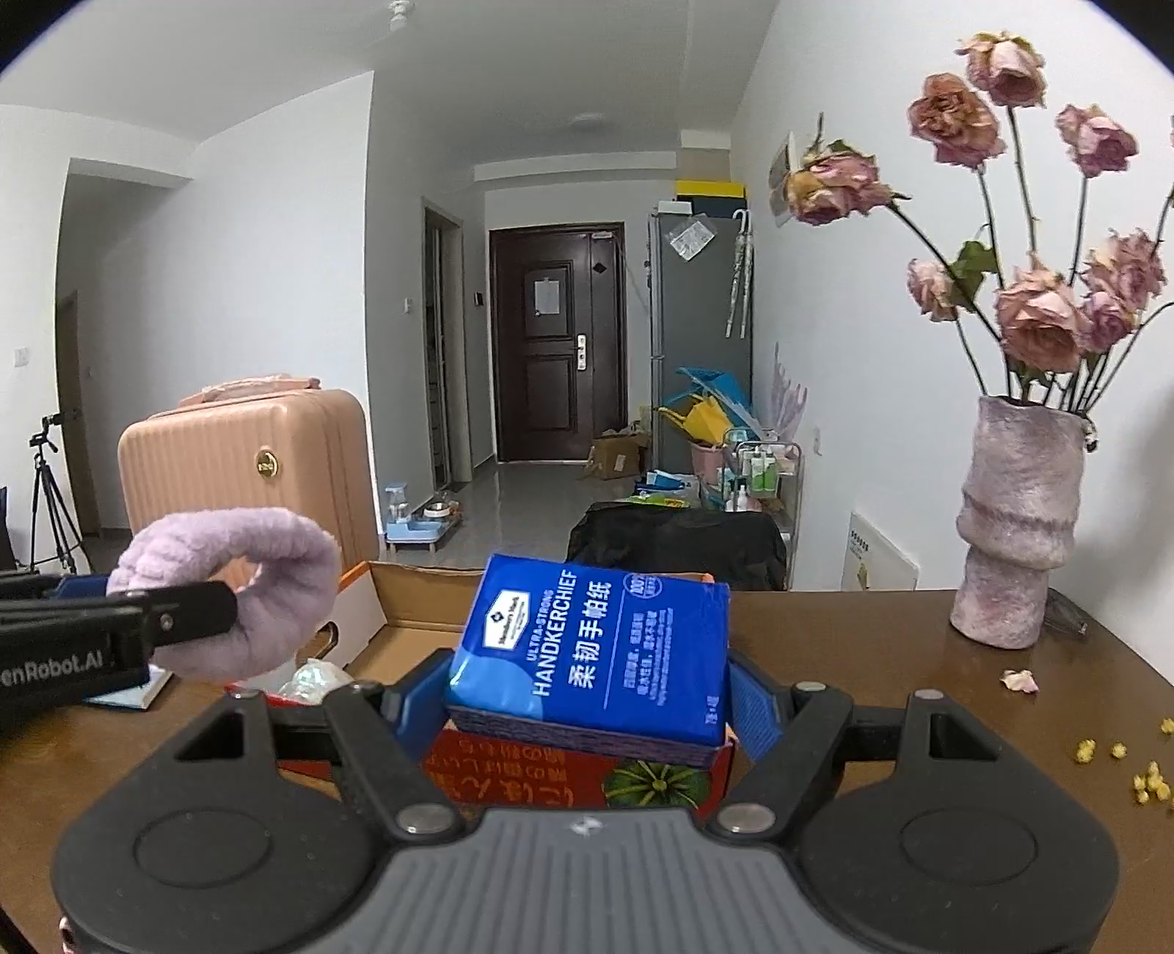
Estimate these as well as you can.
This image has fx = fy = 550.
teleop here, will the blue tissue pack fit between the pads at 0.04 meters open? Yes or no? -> no
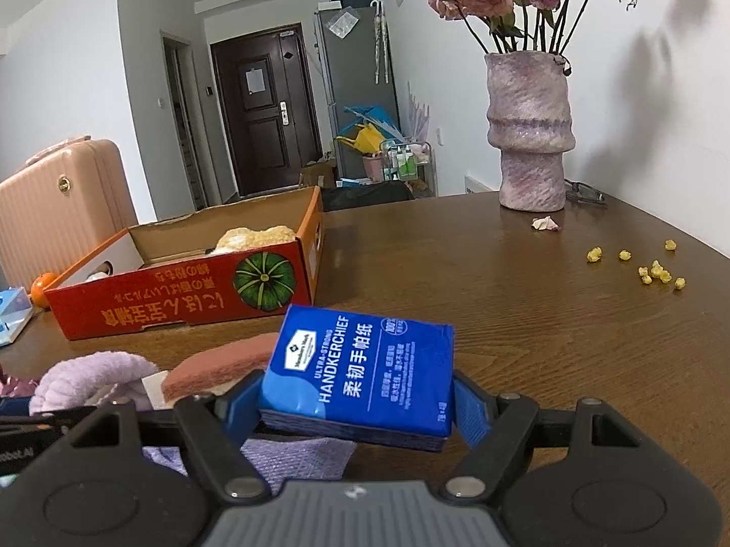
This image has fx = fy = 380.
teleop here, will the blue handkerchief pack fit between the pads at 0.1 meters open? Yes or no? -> yes
